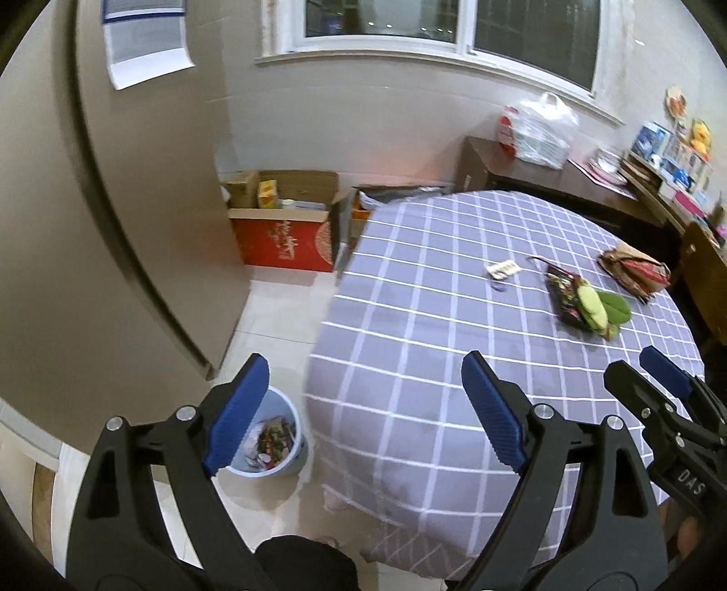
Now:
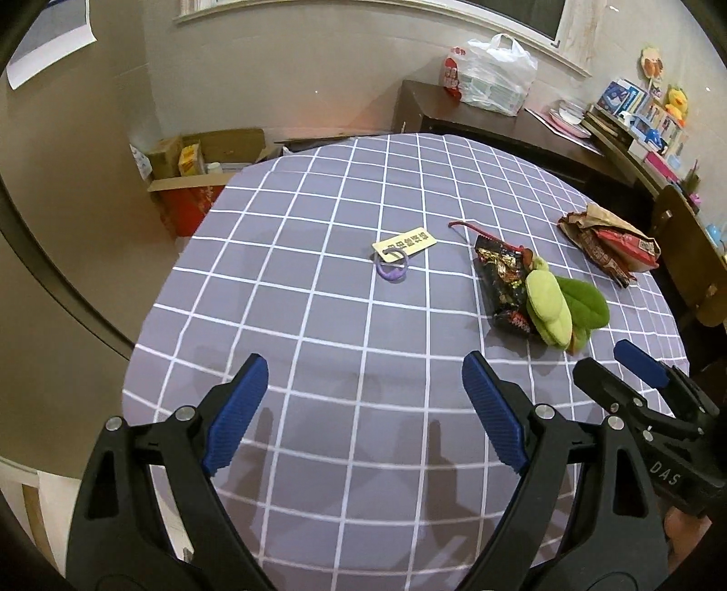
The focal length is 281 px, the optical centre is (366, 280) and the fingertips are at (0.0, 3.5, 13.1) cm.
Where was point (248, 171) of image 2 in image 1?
[384, 212]
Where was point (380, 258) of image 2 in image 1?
[491, 276]
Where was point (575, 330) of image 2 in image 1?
[609, 324]
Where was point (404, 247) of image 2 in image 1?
[503, 271]
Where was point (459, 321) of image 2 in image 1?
[541, 316]
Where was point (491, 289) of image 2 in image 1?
[556, 297]
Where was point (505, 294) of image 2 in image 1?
[565, 299]
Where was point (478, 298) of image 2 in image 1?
[549, 304]
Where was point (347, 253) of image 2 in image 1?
[471, 273]
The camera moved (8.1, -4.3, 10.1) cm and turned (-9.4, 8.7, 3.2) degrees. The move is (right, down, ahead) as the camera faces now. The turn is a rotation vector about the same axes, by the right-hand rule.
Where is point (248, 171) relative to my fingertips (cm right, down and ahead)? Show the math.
In image 1: (384, 212)
Lens distortion: too large to triangulate
Depth ~ 24.9 cm
Right of the camera ~ -11.9 cm
Down from the camera ~ -11.0 cm
Offset = (right, down, depth) - fingertips = (-11.9, -11.0, 24.9) - (0.0, 3.5, 13.1) = (-11.9, -14.5, 11.8) cm
If I closed now, would that point be between the fingertips? no
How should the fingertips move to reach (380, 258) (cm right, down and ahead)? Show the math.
In image 1: (491, 276)
Lens distortion: too large to triangulate
Depth ~ 19.5 cm
Right of the camera = (x - centre x) * depth / focal length = (380 - 366) * 19.5 / 281 = 1.0 cm
Down from the camera = (y - centre y) * depth / focal length = (258 - 280) * 19.5 / 281 = -1.5 cm
Offset = (right, down, depth) - fingertips = (1.0, -1.5, 19.5) - (0.0, 3.5, 13.1) = (1.0, -5.0, 6.4) cm
If I closed now, would that point be between the fingertips? no
